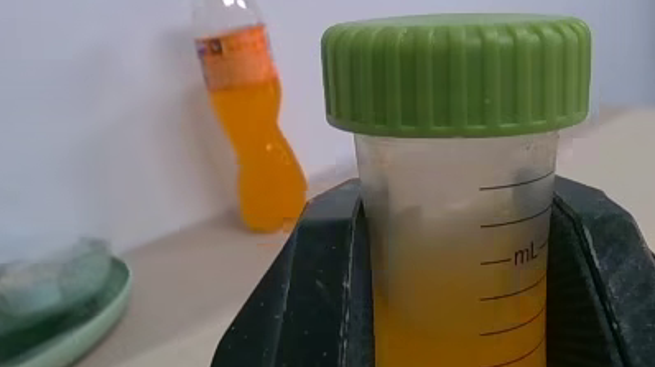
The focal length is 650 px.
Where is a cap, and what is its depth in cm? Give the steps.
Location: (427, 76)
Edge pixels: (323, 76), (589, 76)
Size in pixels = 589 - 323 = 266 px
True size ≈ 3.2 cm
Depth = focal length * true size / size in pixels = 650 * 3.2 / 266 = 7.8 cm
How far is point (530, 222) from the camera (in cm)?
8.1
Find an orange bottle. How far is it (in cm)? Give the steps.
Location: (244, 88)
Edge pixels: (210, 95), (276, 77)
Size in pixels = sqrt((276 - 210)^2 + (95 - 77)^2) = 68 px
True size ≈ 5.8 cm
Depth = focal length * true size / size in pixels = 650 * 5.8 / 68 = 55.4 cm
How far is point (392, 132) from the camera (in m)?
0.076
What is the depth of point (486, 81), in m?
0.071
